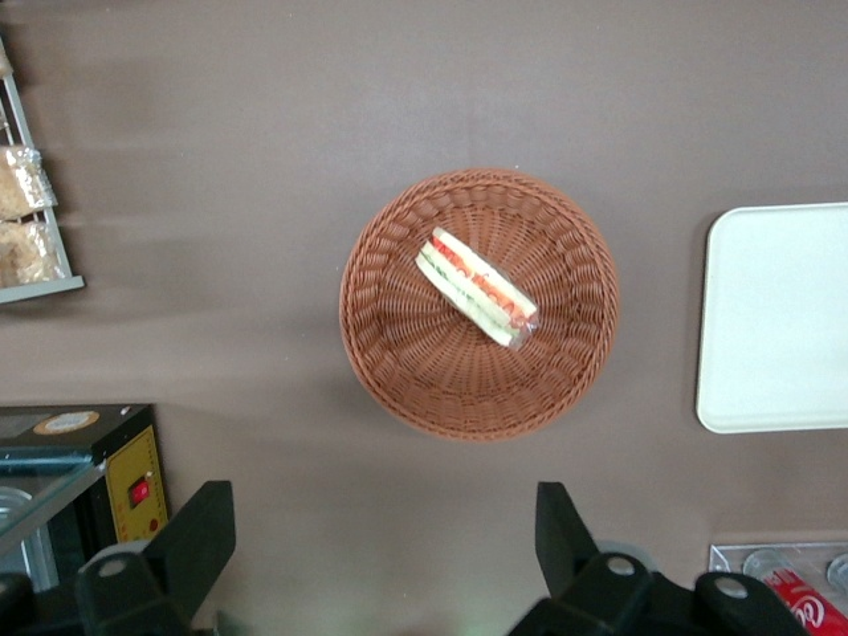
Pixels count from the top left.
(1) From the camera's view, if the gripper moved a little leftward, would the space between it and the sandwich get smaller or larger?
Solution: larger
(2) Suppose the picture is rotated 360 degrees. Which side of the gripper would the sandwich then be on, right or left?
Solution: right
